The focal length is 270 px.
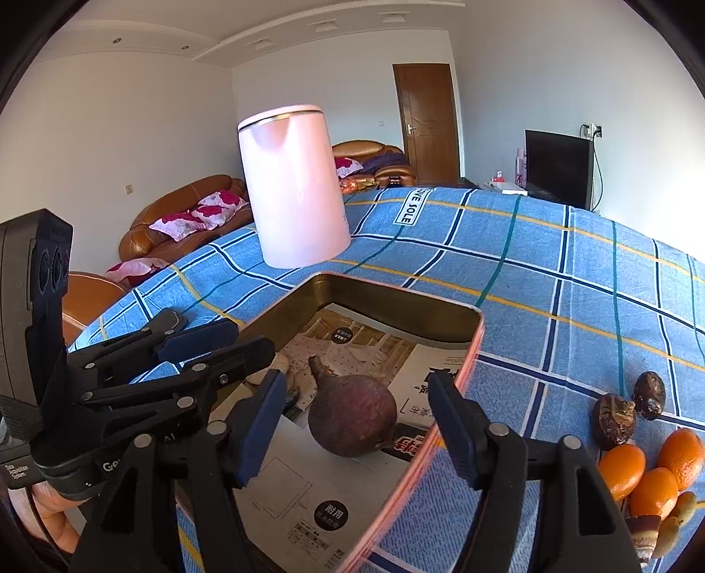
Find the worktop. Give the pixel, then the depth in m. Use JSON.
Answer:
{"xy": [550, 273], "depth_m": 0.256}

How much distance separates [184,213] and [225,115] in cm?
242.3

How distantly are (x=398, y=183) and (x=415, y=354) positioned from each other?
3210 mm

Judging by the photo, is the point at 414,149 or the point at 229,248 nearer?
the point at 229,248

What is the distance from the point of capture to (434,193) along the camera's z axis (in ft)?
1.274

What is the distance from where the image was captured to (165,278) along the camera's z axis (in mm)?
341

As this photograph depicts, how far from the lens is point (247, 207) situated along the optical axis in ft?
8.603

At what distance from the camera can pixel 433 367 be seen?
188mm

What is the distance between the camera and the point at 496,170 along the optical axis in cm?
252.6

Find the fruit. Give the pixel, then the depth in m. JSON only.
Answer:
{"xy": [351, 417], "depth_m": 0.121}

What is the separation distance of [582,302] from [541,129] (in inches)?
85.92

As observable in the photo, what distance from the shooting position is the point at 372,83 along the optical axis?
305.5 centimetres

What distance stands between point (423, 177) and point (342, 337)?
14.374 ft

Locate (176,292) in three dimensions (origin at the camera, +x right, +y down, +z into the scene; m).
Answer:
(-0.263, -0.016, 0.333)

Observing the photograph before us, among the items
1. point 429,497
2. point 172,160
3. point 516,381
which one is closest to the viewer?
point 429,497

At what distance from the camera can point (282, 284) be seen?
325 millimetres

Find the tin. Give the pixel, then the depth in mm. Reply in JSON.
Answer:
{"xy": [398, 294], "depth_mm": 204}

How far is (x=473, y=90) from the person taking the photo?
8.070ft

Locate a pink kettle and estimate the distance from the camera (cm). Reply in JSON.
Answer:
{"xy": [292, 189], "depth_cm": 31.1}

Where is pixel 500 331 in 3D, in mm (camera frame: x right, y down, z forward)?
(124, 24, 207)

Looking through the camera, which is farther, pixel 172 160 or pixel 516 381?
pixel 172 160
